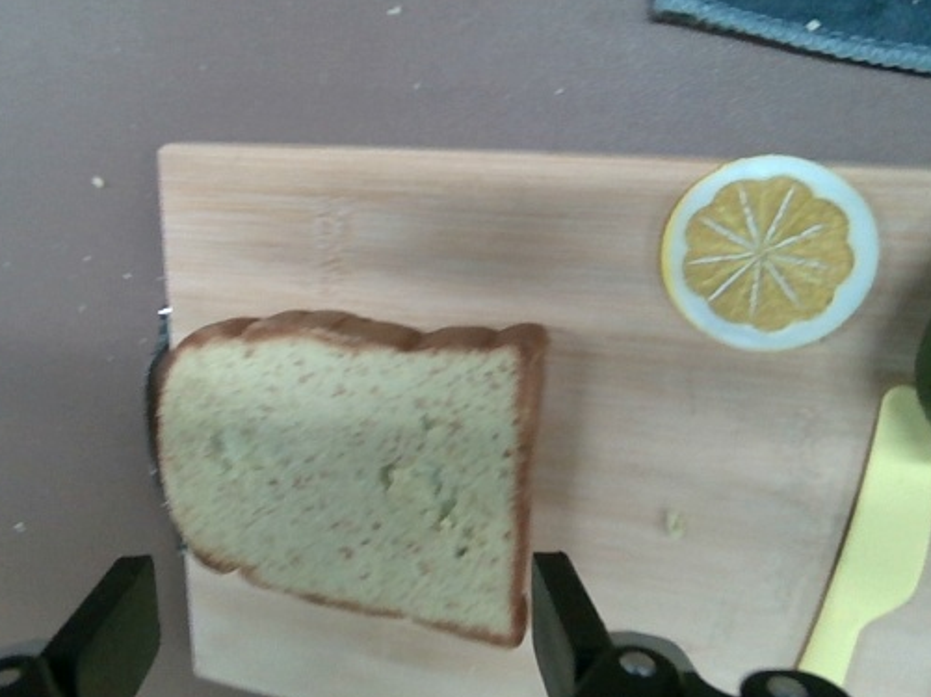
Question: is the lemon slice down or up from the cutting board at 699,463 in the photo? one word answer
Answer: up

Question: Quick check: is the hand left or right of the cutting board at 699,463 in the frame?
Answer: left

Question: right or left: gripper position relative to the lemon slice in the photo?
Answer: left

